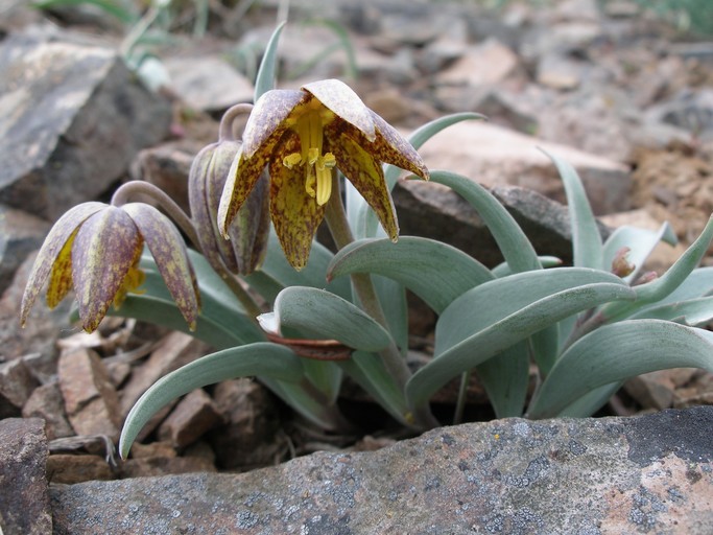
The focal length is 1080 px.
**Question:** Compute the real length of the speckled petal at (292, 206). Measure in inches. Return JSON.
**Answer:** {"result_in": 1.3}

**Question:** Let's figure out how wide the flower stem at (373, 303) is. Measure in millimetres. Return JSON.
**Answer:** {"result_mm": 5}

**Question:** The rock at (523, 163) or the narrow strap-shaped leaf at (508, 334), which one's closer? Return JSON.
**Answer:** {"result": "narrow strap-shaped leaf"}

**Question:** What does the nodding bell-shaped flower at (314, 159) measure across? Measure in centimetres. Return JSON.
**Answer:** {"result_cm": 4.4}

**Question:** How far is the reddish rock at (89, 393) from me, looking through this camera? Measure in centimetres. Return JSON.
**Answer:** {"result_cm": 33.7}

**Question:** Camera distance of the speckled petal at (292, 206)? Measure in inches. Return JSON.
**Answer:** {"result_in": 10.5}

